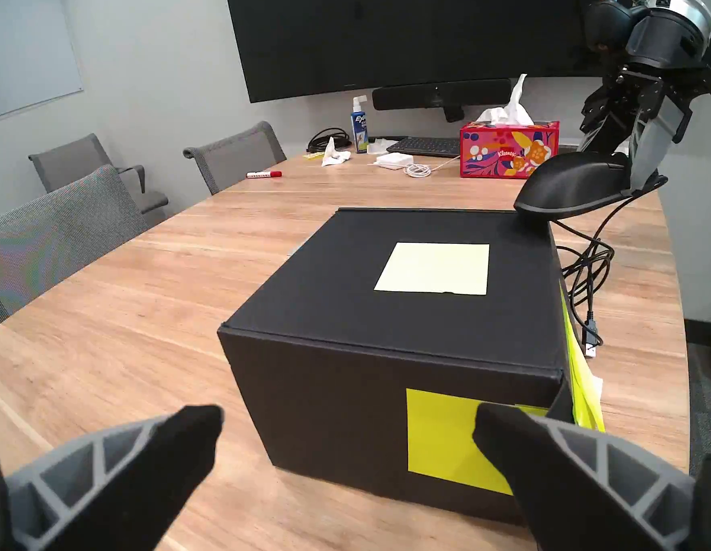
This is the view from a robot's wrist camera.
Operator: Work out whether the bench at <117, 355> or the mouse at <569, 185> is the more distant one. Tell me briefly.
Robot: It's the bench.
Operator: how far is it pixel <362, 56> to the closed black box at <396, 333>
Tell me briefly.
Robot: About 136.8 centimeters.
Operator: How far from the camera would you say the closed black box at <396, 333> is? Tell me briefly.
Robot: Maybe 23.0 centimeters.
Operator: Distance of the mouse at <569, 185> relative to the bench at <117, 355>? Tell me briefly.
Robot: Roughly 57.2 centimeters.
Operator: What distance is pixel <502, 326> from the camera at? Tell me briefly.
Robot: Maybe 22.3 centimeters.
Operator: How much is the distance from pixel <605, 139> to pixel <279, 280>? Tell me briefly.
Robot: Around 32.0 centimeters.
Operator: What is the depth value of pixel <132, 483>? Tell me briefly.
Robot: 7.0 centimeters or so.
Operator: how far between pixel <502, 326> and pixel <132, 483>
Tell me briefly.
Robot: Roughly 20.1 centimeters.
